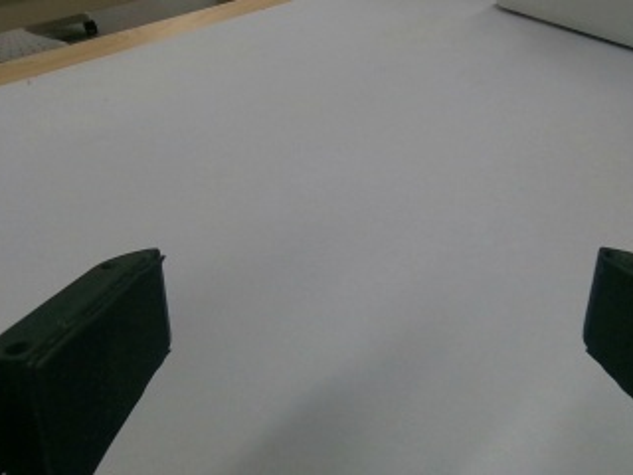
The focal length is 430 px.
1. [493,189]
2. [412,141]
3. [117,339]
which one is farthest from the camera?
[412,141]

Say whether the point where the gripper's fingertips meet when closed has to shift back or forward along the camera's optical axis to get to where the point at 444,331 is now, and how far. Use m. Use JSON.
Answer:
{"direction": "forward", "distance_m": 0.053}

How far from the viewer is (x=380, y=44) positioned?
0.350 metres

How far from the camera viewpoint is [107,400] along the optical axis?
2.79 inches

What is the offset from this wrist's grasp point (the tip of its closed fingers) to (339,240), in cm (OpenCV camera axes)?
(-0.3, -0.6, 8.8)

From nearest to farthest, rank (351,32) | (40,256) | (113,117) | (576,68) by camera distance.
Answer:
(40,256) → (113,117) → (576,68) → (351,32)

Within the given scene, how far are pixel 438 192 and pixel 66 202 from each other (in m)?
0.192

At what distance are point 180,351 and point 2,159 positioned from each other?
179 millimetres

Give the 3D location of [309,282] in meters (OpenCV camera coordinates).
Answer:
(-0.003, 0.019, 0.185)

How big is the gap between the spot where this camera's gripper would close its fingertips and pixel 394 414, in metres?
0.063

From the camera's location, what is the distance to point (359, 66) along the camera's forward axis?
1.064ft

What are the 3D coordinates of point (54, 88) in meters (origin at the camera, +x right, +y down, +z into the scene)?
(-0.186, -0.106, 0.309)

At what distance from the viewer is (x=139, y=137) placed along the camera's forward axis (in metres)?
0.263

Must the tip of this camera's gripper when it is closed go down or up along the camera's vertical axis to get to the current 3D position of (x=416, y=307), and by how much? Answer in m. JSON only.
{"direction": "down", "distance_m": 0.021}

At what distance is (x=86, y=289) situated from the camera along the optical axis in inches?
2.89

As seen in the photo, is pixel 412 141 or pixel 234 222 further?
pixel 412 141

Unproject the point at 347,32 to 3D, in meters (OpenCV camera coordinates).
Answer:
(0.027, -0.176, 0.367)

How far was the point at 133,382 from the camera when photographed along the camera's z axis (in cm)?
7.8

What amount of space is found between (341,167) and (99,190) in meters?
0.129

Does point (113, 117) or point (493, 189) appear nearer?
point (493, 189)

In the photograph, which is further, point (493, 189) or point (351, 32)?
point (351, 32)

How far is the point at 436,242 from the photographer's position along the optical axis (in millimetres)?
199

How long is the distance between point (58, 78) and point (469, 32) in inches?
13.01

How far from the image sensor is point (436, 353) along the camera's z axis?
160 millimetres

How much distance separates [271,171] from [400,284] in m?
0.100

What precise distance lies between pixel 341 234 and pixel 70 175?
0.155 metres

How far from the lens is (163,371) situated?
158 mm
